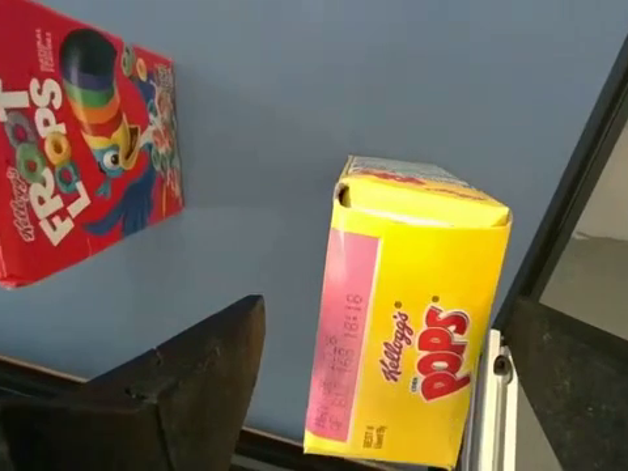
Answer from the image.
Input: is the spot at pixel (35, 213) behind the spot at pixel (360, 255) depth-wise
Return JSON.
Output: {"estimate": true}
Input: Distance from the spot at pixel (360, 255) to the spot at pixel (62, 47)? Give it in centimetres. A rough figure will do. Return JSON.
Output: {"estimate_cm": 11}
Input: The spot at pixel (62, 47) is how far from the camera? Give it in centimetres. A rough figure will do. Return JSON.
Output: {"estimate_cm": 13}
Input: Which of these two is further from the camera: the spot at pixel (209, 182), the spot at pixel (377, 397)? Return JSON.
Output: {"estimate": "spot at pixel (209, 182)"}
Input: Report the depth difference of the spot at pixel (315, 322) with respect to the spot at pixel (509, 114). Give it in centimetres. A rough figure will do. Return JSON.
Output: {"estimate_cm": 3}
Input: Between the spot at pixel (377, 397) and the spot at pixel (209, 182), how far is it? Give it in centimetres. A rough figure will do. Return JSON.
Output: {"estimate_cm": 15}
